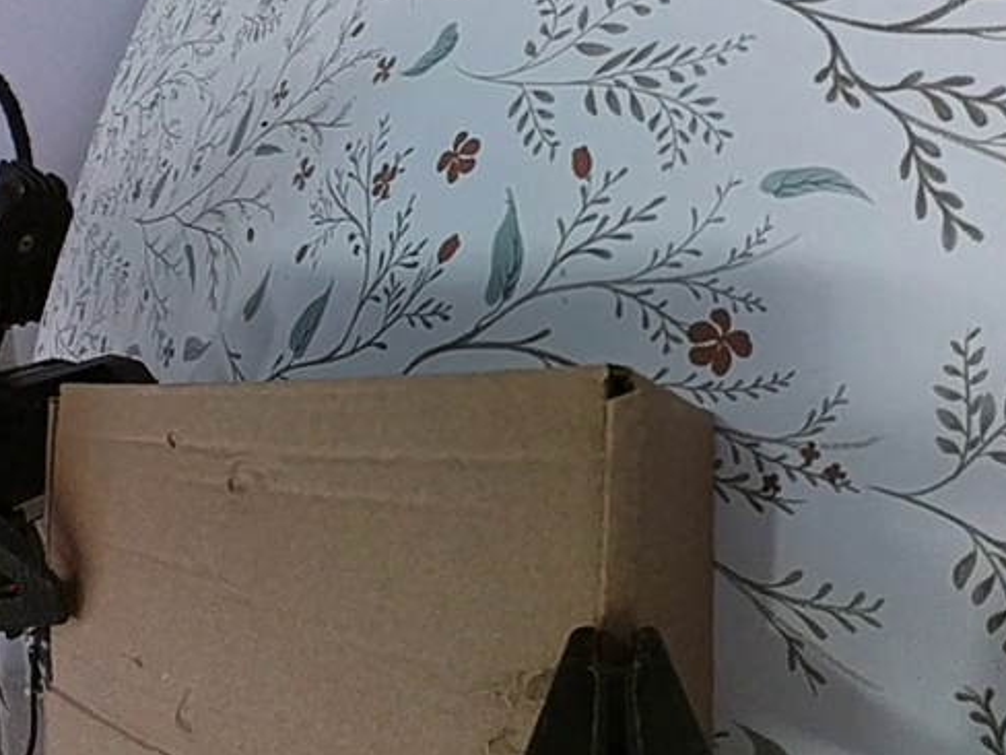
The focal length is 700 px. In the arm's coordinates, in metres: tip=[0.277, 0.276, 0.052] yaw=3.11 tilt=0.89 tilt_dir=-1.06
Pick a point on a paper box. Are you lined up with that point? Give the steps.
Paper box: at (339, 568)
Where the gripper would land if lowered vertically: (615, 655)
Gap right in the image ≈ -0.049 m
Gap up in the image ≈ 0.010 m
Image right, in the arm's axes = (cos(yaw), sin(yaw)) = (cos(3.11), sin(3.11)) = (-1.000, 0.032)
Image up, in the arm's axes = (-sin(yaw), cos(yaw)) = (-0.032, -1.000)
Move = gap right * image right + gap up * image up = -0.049 * (-1.000, 0.032) + 0.010 * (-0.032, -1.000) = (0.049, -0.012) m
Target = tip + move = (0.277, 0.276) + (0.049, -0.012) = (0.326, 0.264) m
Length of the move = sqrt(0.049^2 + (-0.012)^2) = 0.050 m
Lined up (within 0.02 m)? 0.050 >= 0.02, so no
